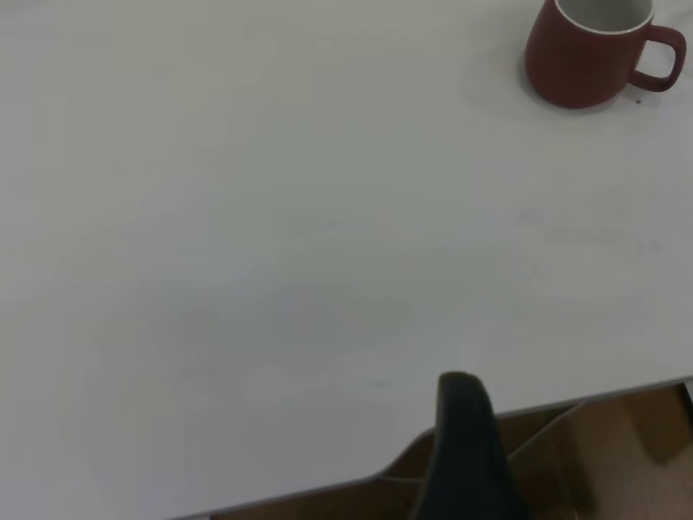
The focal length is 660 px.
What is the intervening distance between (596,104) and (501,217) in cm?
14.0

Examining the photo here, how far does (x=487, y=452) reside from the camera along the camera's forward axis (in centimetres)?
9.7

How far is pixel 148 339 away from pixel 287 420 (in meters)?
0.118

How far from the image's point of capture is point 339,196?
0.531 m

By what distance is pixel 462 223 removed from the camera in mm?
520

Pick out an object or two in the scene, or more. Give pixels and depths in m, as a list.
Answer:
- red cup (590, 54): 0.509 m

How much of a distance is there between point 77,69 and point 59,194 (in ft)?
0.421

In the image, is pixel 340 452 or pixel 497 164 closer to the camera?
pixel 340 452

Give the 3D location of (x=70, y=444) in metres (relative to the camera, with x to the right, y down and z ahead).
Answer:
(-0.189, 0.119, 0.449)

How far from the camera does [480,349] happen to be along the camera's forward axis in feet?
1.561

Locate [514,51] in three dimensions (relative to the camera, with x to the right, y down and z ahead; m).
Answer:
(0.144, -0.194, 0.597)

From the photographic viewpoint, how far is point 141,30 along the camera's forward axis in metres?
0.607

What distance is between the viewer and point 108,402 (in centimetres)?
46.1

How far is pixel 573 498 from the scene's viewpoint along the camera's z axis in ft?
4.081

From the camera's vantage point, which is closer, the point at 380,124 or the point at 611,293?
the point at 611,293

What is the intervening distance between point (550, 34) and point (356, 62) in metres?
0.165

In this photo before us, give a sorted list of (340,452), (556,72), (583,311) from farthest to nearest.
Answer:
(556,72) → (583,311) → (340,452)

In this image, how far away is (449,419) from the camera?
0.106 m
